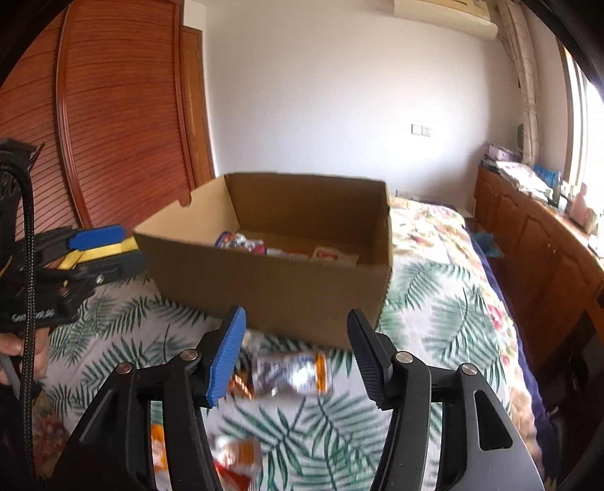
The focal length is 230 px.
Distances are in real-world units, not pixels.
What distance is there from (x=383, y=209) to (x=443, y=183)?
6.152 ft

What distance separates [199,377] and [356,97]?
6.538 feet

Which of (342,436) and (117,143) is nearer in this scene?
(342,436)

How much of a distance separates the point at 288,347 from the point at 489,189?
6.365 feet

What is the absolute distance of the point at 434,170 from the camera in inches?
64.68

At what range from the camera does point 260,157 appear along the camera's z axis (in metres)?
2.04

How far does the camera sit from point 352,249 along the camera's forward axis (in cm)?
40.0

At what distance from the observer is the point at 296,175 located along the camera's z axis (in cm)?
38.1

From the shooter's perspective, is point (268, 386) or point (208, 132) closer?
point (268, 386)

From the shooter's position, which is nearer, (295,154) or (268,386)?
(268,386)

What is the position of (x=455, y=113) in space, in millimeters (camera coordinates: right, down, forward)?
(1293, -1108, 1312)

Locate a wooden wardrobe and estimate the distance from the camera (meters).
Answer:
(113,125), 0.629 meters

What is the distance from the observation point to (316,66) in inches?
56.84

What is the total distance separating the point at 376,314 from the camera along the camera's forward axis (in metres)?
0.19

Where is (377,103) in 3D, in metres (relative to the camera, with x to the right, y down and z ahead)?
(0.651, -1.165, 1.499)

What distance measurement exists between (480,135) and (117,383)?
228.4cm

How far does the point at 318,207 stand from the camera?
399 mm

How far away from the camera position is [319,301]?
0.20 metres
